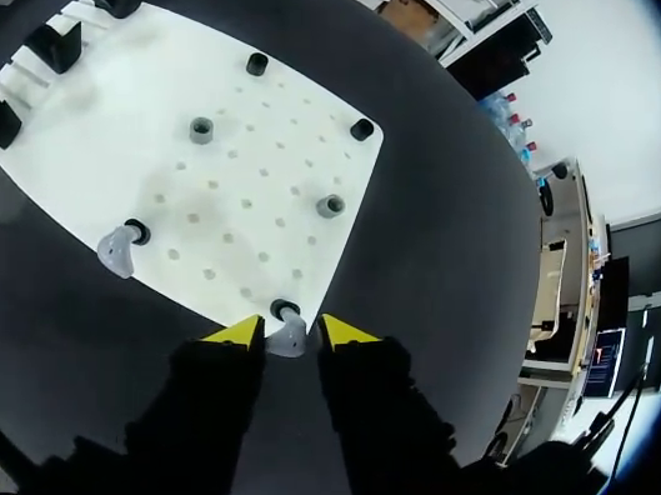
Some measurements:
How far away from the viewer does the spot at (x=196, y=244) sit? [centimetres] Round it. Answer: about 11 cm
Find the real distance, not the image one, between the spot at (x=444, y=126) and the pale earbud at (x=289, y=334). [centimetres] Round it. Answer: about 24 cm
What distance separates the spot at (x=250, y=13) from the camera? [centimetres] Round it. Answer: about 14 cm
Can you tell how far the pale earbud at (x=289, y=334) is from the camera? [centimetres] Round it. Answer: about 10 cm
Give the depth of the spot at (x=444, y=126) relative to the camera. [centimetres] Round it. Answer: about 23 cm
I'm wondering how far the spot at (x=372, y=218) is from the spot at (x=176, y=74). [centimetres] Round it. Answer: about 15 cm
